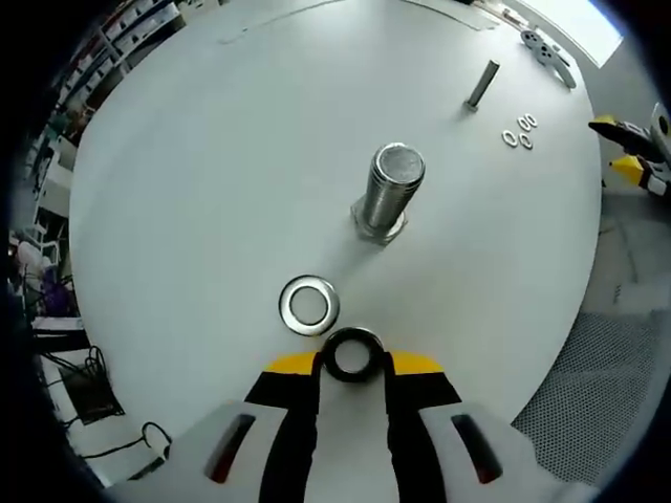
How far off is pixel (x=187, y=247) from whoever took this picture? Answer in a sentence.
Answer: The depth is 0.135 metres.
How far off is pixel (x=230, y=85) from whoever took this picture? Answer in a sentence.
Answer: The depth is 0.162 metres.
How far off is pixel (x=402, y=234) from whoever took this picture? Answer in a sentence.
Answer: The depth is 0.135 metres.
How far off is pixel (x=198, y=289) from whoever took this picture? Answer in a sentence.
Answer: The depth is 0.130 metres.
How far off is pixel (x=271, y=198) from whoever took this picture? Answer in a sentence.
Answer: The depth is 0.139 metres.
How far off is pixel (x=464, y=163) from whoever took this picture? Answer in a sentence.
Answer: The depth is 0.144 metres.
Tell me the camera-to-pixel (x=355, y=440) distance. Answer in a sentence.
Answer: The depth is 0.114 metres.
